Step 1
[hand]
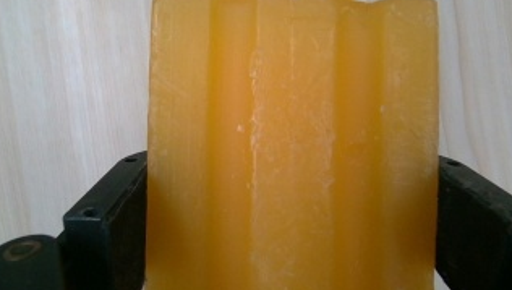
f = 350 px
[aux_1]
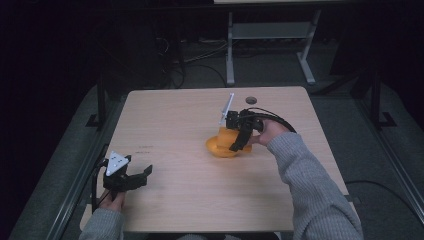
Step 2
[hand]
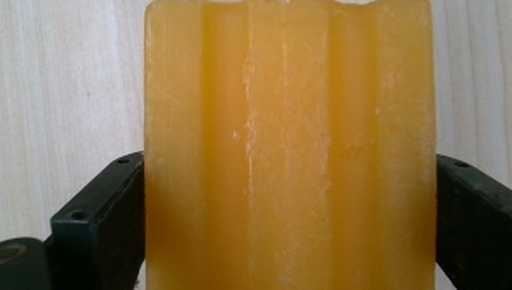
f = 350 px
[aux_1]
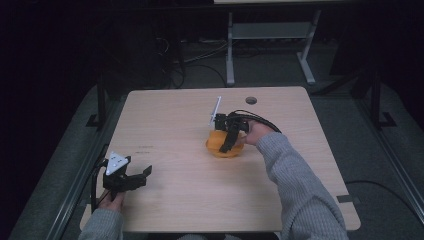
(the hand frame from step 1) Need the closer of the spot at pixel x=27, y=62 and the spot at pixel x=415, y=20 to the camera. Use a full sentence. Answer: Checking the spot at pixel x=27, y=62 against the spot at pixel x=415, y=20, the one with less depth is the spot at pixel x=415, y=20.
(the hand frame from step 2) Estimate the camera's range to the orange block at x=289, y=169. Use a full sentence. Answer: The distance between the lens and the orange block at x=289, y=169 is 0.077 metres.
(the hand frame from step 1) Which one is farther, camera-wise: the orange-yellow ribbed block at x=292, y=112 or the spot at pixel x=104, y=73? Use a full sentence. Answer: Of the orange-yellow ribbed block at x=292, y=112 and the spot at pixel x=104, y=73, the one farther from the camera is the spot at pixel x=104, y=73.
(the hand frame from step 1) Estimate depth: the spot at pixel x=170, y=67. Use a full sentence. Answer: The camera sees the spot at pixel x=170, y=67 at a depth of 0.078 metres.
